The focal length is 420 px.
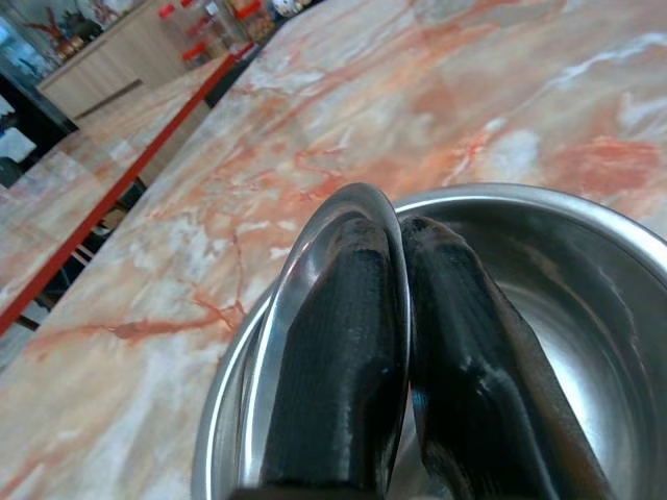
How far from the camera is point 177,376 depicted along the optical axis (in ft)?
0.895

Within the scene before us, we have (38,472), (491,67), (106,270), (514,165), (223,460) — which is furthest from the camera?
(106,270)

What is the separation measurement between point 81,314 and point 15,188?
1089 millimetres

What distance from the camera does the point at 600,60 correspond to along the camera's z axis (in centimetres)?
27.0

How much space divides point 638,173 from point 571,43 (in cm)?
15.0

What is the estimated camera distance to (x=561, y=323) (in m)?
0.153

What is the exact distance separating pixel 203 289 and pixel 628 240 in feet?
0.918

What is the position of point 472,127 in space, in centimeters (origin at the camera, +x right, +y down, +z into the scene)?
(9.6, -7.9, 29.0)

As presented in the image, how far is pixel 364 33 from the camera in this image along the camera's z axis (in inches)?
21.85

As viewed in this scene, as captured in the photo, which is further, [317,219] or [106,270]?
[106,270]

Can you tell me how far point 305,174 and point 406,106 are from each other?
0.103 metres

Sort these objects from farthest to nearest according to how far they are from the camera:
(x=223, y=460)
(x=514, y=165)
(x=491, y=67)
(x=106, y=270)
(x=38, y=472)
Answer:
(x=106, y=270), (x=491, y=67), (x=38, y=472), (x=514, y=165), (x=223, y=460)

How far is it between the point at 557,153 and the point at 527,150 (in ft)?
0.058

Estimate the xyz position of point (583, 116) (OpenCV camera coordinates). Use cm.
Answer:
(14.6, -7.3, 24.4)

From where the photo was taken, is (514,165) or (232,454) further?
(514,165)

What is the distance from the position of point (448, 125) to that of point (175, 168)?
0.412m

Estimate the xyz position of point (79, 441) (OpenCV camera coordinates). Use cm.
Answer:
(-17.1, 13.5, 28.3)

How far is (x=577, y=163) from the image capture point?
0.222 meters

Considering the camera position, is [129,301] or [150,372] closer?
[150,372]

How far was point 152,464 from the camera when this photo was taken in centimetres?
23.4

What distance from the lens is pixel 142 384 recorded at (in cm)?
28.7

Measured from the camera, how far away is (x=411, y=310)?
0.071m

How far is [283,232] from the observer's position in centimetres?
32.1
